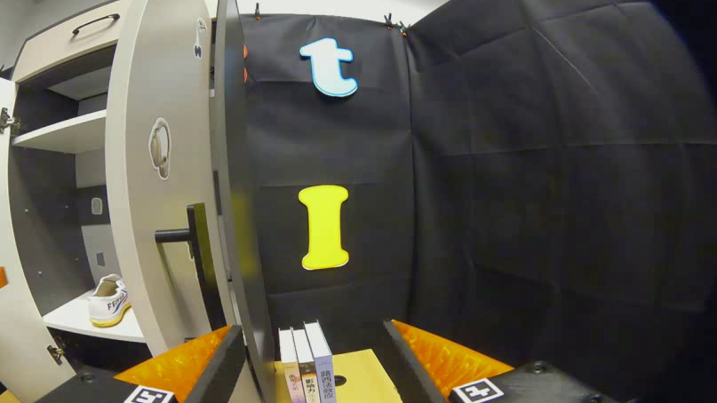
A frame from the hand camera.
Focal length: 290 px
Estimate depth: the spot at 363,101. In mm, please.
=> 1045 mm
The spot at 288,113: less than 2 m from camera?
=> yes
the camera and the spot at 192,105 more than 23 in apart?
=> no
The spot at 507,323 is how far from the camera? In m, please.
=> 0.722 m
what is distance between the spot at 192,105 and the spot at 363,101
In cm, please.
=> 86.2 cm
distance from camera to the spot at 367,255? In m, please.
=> 1.062 m
